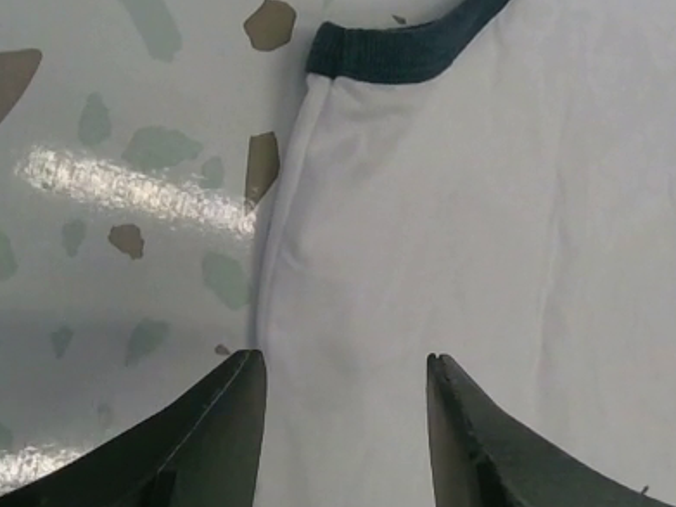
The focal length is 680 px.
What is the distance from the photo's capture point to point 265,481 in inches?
8.67

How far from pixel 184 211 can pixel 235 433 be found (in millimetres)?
100

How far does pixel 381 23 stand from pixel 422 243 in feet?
0.256

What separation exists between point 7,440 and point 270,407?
0.247ft

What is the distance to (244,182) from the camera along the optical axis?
210 millimetres

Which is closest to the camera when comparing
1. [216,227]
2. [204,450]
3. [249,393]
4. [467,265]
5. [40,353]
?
[204,450]

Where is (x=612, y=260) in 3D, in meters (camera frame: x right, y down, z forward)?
(0.124, 0.003, 0.297)

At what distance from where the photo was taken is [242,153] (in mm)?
210

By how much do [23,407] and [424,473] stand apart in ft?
0.464

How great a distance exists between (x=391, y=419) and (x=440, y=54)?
131mm

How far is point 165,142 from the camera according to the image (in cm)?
19.8

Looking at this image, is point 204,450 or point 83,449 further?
point 83,449

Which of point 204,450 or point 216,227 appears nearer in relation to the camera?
point 204,450

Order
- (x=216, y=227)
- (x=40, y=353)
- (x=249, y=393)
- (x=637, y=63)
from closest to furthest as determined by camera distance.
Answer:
(x=249, y=393)
(x=40, y=353)
(x=216, y=227)
(x=637, y=63)

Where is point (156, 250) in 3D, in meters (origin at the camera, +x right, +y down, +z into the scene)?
(-0.052, -0.001, 0.198)

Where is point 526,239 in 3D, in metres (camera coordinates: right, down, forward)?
(0.077, -0.006, 0.271)

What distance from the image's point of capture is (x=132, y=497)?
2.92 inches

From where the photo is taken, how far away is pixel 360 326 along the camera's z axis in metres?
0.234

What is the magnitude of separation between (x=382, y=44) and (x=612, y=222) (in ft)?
0.474

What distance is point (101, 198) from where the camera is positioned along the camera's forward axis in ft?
0.625

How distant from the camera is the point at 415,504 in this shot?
251 millimetres

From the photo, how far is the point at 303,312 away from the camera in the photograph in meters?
0.223
